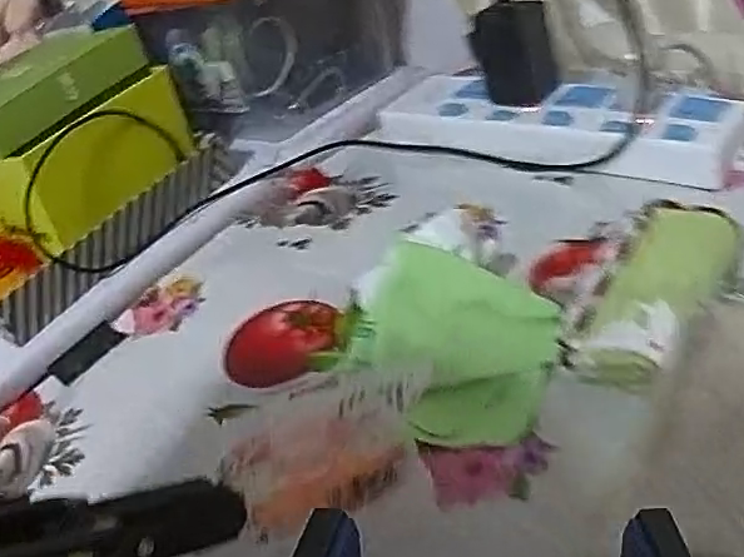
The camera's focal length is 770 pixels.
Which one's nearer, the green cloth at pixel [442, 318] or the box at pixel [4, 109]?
The green cloth.
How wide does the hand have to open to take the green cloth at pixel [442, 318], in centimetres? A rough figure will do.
7 centimetres.
